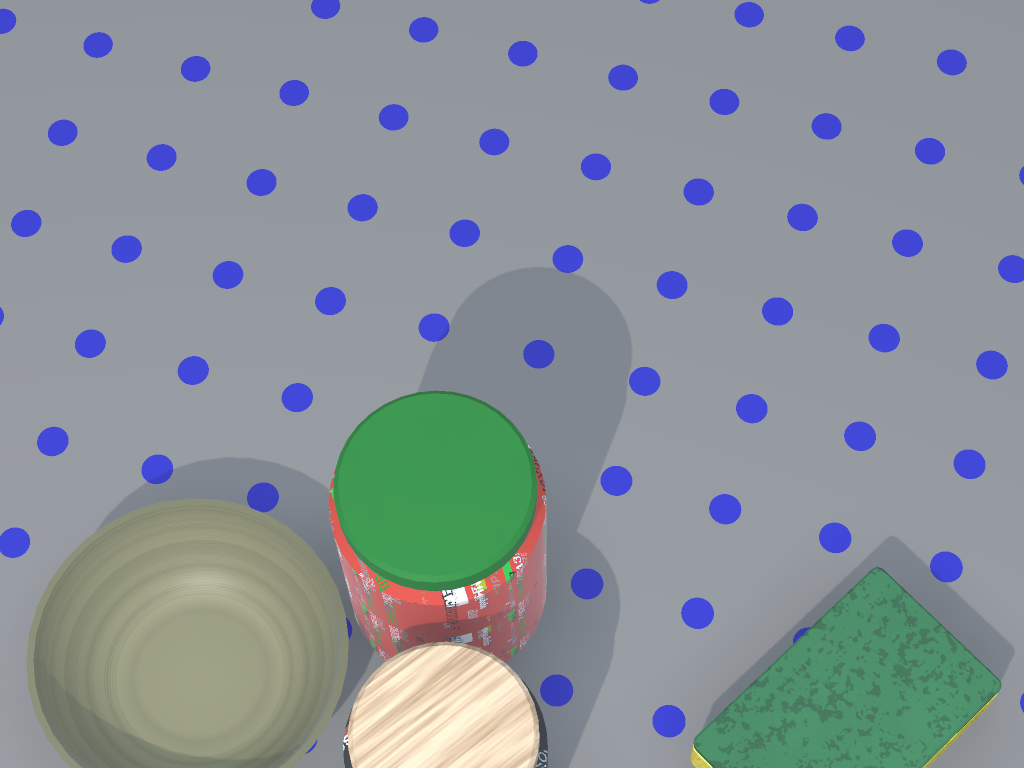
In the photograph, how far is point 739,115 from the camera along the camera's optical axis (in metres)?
1.12

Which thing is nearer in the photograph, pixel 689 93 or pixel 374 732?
pixel 374 732

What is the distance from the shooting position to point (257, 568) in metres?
1.02

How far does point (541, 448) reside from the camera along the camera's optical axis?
1.06 m

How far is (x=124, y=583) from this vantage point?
101.9 cm

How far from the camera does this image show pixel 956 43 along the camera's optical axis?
1.13 meters

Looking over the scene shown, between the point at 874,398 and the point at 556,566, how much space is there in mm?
163

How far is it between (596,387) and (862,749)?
0.21 meters

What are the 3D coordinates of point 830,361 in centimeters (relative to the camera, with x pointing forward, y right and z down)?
(107.1, 14.4, -1.0)

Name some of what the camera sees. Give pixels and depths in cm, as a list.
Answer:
- sponge (855, 691): 98.0 cm

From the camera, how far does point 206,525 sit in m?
1.01

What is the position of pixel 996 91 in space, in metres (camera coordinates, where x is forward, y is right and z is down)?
(1.122, 0.230, -0.139)

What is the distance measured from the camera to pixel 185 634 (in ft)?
3.35

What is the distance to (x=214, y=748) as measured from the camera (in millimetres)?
1002

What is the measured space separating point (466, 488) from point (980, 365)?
28.5 centimetres

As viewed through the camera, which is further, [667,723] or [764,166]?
[764,166]

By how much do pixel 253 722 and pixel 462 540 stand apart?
0.539ft

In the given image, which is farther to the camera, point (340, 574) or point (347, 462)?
point (340, 574)
